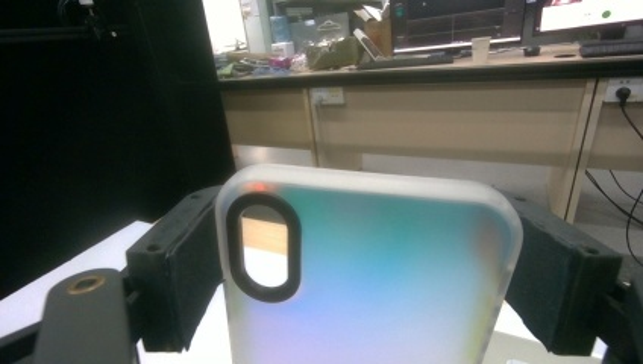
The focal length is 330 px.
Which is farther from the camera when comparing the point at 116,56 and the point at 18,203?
the point at 116,56

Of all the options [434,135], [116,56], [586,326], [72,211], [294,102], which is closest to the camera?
[586,326]

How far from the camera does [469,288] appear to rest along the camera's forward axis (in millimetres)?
79

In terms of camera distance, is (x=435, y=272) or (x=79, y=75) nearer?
(x=435, y=272)

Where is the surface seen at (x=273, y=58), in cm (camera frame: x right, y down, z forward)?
(-28.7, -74.4, 197.4)

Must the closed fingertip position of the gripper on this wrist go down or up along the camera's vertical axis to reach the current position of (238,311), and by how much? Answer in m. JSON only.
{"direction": "down", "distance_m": 0.028}

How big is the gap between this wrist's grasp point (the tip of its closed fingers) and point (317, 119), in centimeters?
168.3

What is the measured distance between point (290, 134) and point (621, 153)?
4.791 feet

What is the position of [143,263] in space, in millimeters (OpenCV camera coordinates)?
(-38, 17, 70)

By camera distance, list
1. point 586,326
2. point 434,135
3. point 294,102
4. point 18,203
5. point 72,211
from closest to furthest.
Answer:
1. point 586,326
2. point 18,203
3. point 72,211
4. point 434,135
5. point 294,102

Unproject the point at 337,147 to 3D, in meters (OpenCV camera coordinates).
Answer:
(0.086, -0.188, 1.798)

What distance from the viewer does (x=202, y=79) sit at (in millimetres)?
1356

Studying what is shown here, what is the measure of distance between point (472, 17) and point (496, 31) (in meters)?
0.130

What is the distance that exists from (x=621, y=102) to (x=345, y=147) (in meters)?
1.122

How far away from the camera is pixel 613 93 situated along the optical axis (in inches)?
45.42

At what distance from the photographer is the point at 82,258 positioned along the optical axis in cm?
51.4

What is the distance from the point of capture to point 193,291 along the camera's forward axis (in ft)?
0.259

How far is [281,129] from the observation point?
188.0cm

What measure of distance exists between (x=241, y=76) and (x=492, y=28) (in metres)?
1.263

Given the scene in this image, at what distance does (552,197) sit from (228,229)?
1.903 meters

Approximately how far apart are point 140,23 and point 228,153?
1.976ft

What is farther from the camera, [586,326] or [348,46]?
[348,46]

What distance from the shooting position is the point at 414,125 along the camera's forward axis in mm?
1555

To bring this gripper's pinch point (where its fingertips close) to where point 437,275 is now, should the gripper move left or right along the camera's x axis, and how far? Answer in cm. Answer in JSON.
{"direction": "right", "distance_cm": 1.9}

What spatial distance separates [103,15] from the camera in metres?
1.218

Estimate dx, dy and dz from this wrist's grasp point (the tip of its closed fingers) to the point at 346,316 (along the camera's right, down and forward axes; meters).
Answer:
(-0.002, 0.028, -0.027)

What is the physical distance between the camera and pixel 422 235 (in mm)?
76
